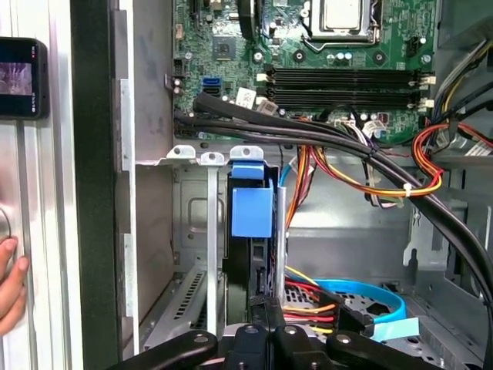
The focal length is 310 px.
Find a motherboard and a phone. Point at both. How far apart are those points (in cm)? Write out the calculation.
Motherboard: pixel (306, 57), depth ≈ 28.7 cm
Phone: pixel (25, 96), depth ≈ 30.4 cm
Difference across the image ≈ 28.3 cm
Depth difference = 30.4 - 28.7 = 1.7 cm
Total distance = √(difference across the image² + depth difference²) = √(28.3² + 1.7²) = 28.4 cm
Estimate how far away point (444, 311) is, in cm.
26.2
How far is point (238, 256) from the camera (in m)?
0.167
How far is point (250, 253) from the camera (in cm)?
16.7
